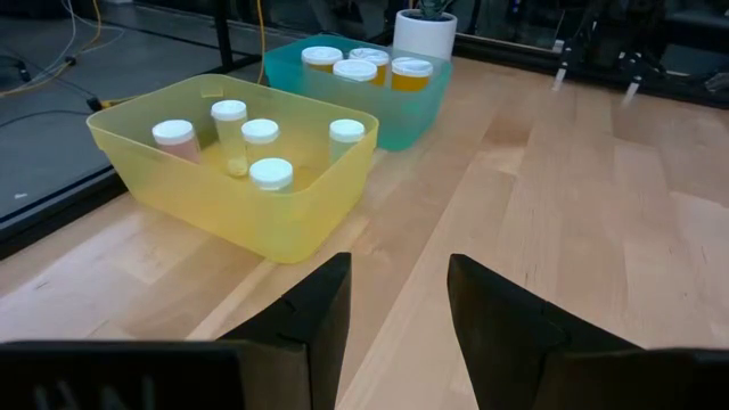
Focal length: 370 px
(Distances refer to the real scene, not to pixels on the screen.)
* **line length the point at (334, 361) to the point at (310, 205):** 14.9 cm
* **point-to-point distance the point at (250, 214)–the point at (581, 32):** 62.9 cm
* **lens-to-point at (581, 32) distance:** 59.1 cm
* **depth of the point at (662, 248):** 29.2 cm
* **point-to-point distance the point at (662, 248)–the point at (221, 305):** 33.3 cm
